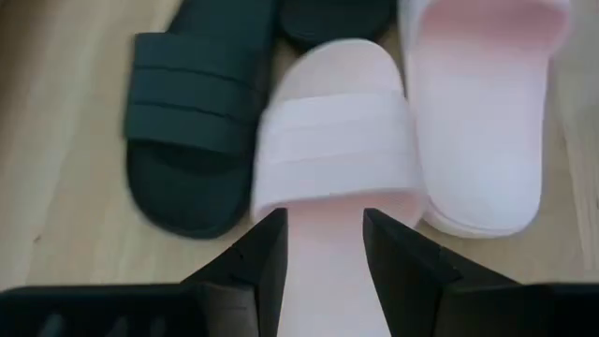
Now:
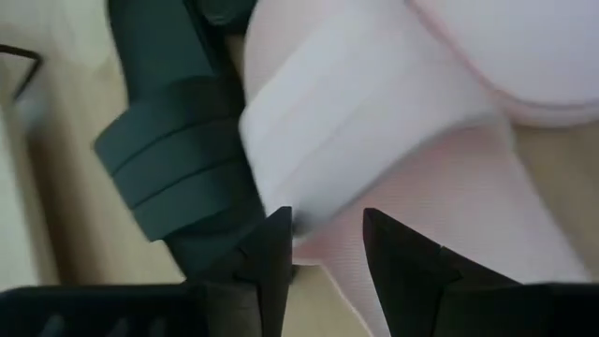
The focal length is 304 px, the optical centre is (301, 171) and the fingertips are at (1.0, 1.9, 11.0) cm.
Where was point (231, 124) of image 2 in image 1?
[252, 98]
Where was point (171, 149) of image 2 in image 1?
[205, 85]
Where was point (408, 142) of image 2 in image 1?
[365, 184]
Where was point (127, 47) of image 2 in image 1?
out of view
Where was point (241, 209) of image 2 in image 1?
[229, 160]
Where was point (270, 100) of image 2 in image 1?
[297, 114]
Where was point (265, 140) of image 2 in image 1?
[280, 135]
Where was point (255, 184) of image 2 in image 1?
[254, 153]
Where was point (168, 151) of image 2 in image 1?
[201, 85]
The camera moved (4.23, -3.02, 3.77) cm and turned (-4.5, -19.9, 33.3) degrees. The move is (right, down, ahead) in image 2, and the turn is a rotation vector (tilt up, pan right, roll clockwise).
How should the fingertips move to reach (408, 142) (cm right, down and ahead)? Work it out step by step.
Match in image 1: (365, 184)
Lens distortion: small
Without the rotation = (365, 184) rotated by (4.5, 19.9, -33.3) degrees = (472, 85)
Parallax in x = 472 - 408 = 64 px
Pixels from centre = 472 - 301 = 171 px
Depth = (focal length · move right - pixels from centre · move ahead) / parallax = (304 · 4.23 - 171 · 3.77) / 64 = (1285.92 - 644.67) / 64 = 641.25 / 64 = 10.0 cm
Right of the camera = (x - centre x) · depth / focal length = (408 - 301) · 10.0 / 304 = 3.5 cm
Down from the camera = (y - centre y) · depth / focal length = (142 - 171) · 10.0 / 304 = -1.0 cm
From the fingertips = (right, down, depth) - fingertips = (3.5, -1.0, 10.0) - (1.0, 1.9, 11.0) = (2.5, -2.9, -1.0) cm
Between the fingers? no
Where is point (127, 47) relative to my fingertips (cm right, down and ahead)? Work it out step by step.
Match in image 1: out of view, so can't triangulate
Depth by eye ≈ 21.2 cm
Right of the camera ≈ -12.3 cm
Down from the camera ≈ -8.8 cm
From the fingertips = (right, down, depth) - fingertips = (-12.3, -8.8, 21.2) - (1.0, 1.9, 11.0) = (-13.3, -10.7, 10.2) cm
Between the fingers? no
